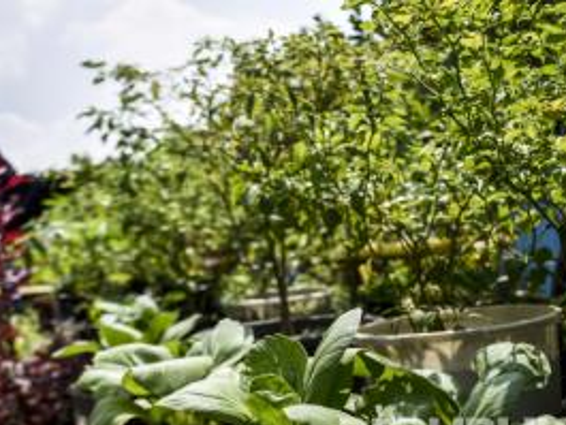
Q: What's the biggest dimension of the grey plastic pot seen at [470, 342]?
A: 0.32 meters.
